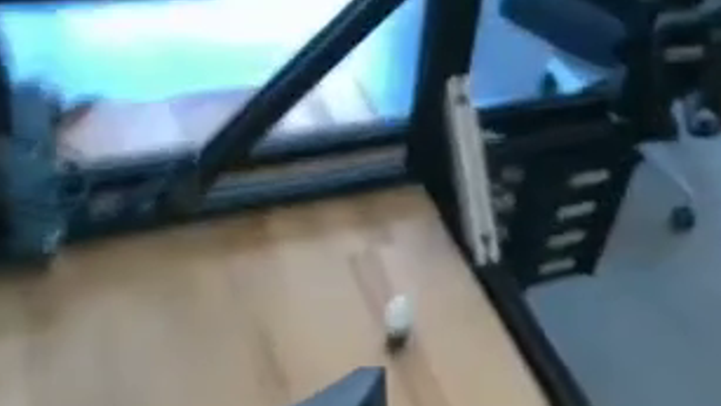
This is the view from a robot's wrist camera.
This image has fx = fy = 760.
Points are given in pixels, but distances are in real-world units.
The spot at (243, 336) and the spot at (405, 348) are 11.8 cm apart.
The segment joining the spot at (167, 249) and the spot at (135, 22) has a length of 33.5 cm.
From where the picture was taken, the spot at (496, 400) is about 53.2 cm away.
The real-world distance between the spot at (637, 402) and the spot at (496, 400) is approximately 112.2 cm.
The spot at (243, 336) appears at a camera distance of 56.4 cm.
